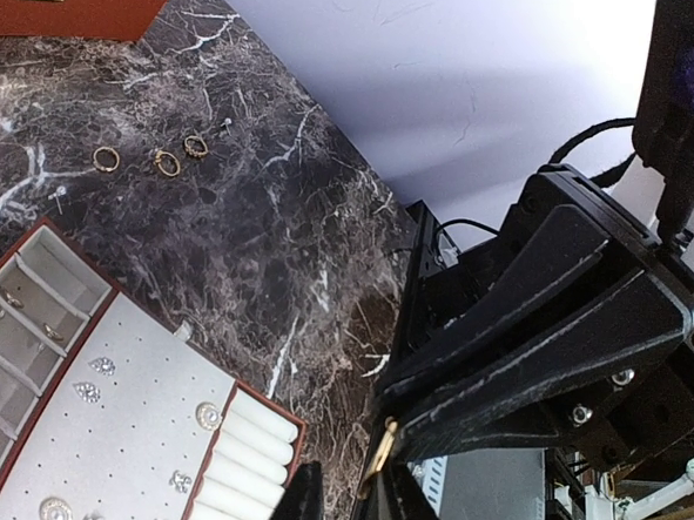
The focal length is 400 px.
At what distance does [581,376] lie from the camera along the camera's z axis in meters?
0.079

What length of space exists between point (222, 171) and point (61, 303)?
19.3cm

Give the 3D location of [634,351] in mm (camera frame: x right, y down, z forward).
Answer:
(68, 21, 77)

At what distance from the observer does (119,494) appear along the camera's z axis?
0.487 ft

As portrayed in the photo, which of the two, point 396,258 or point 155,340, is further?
point 396,258

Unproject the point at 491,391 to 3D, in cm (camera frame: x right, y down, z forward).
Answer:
(3.1, 2.8, 7.9)

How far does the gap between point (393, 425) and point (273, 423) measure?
184 mm

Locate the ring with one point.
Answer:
(382, 450)

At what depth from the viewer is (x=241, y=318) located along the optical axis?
0.940 ft

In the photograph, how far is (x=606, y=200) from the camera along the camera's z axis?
0.119 m

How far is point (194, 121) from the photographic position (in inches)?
13.01

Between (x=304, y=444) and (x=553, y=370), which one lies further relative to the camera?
(x=304, y=444)

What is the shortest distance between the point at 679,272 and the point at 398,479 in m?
0.102

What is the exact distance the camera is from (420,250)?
1.857 feet

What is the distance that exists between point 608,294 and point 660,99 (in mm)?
50

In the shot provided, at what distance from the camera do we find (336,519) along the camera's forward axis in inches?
10.42

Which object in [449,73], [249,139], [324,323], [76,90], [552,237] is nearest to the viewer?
[552,237]

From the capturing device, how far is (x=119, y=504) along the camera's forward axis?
14.6cm
